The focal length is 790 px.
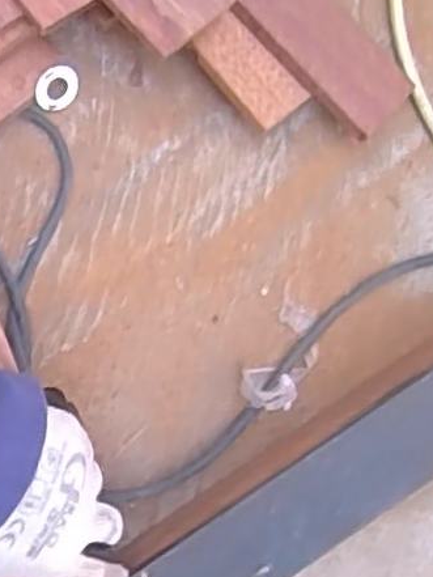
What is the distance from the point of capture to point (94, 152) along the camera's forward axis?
518 millimetres

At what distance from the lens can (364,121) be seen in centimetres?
51.2

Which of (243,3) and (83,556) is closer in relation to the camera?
(83,556)

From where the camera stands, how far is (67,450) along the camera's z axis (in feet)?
1.312

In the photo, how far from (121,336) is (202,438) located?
0.081m

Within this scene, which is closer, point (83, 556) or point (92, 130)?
point (83, 556)

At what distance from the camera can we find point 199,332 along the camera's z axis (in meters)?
0.520

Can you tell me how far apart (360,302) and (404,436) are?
100 mm

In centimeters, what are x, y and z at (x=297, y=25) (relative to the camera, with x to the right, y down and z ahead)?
(5.5, -17.4, 51.3)

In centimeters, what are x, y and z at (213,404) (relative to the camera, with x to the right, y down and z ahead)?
(-0.3, 7.2, 51.8)

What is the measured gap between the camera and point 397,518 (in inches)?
21.13

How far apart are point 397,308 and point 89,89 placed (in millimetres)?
250

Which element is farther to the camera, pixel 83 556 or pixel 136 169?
pixel 136 169

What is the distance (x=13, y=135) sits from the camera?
0.510 metres

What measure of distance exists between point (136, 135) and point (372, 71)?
163 mm

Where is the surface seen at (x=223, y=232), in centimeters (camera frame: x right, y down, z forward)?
(0.4, -3.8, 52.7)

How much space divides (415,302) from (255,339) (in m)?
0.109

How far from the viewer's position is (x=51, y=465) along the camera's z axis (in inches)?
15.40

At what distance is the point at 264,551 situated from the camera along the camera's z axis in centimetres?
45.3

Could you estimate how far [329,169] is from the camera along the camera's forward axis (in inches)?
21.28

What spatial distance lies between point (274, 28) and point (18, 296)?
0.239 metres
